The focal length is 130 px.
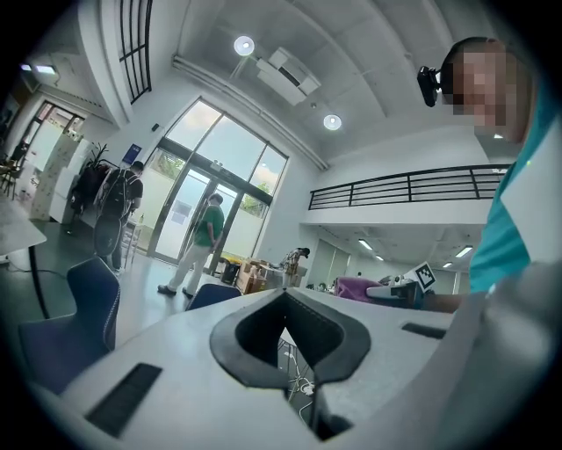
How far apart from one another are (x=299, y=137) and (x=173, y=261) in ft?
16.17

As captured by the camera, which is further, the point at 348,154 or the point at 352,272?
the point at 352,272

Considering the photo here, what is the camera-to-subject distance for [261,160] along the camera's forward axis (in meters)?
3.91

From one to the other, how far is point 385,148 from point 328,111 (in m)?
2.13

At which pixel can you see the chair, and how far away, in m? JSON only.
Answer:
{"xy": [214, 295], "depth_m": 0.732}

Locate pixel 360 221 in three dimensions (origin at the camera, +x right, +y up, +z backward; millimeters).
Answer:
(1828, 13, -2828)

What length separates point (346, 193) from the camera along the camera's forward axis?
3.62 metres

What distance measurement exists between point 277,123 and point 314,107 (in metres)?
1.29

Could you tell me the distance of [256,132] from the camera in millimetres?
3715

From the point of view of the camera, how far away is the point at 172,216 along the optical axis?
2568mm

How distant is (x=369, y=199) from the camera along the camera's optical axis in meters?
3.01

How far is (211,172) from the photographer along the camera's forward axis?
9.957 feet

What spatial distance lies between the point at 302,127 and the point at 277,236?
404.8cm

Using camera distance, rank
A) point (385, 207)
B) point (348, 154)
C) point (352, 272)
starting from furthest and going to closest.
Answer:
1. point (352, 272)
2. point (348, 154)
3. point (385, 207)

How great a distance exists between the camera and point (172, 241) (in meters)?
2.57

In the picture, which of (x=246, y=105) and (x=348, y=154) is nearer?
(x=246, y=105)

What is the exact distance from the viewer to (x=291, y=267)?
300.6cm

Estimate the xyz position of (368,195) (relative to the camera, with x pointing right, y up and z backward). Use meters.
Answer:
(2.238, 0.699, -3.053)
